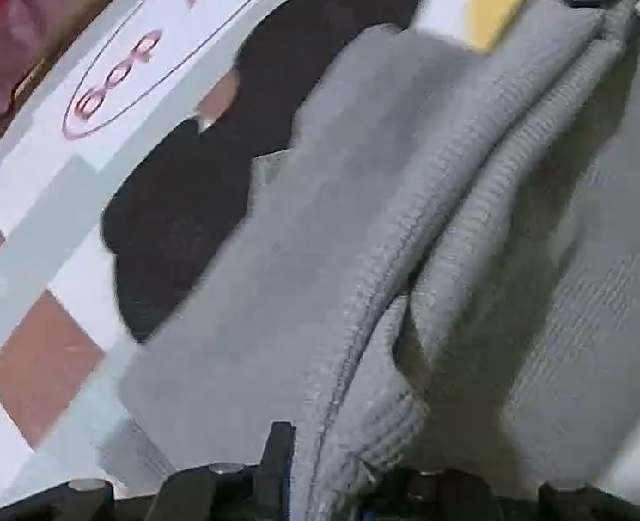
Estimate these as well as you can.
Depth of the point at (x=350, y=30) from the viewer in cm? -> about 36.6 cm
Depth of the point at (x=115, y=107) from the viewer in cm? -> about 40.7 cm
Depth of the point at (x=134, y=313) from the viewer in cm? -> about 32.9 cm
Depth of the point at (x=248, y=68) from the viewer in cm? -> about 37.9 cm
Depth of the point at (x=82, y=29) from the viewer in cm? -> about 46.3 cm
Depth of the point at (x=463, y=506) from the viewer in cm? -> about 8.9 cm
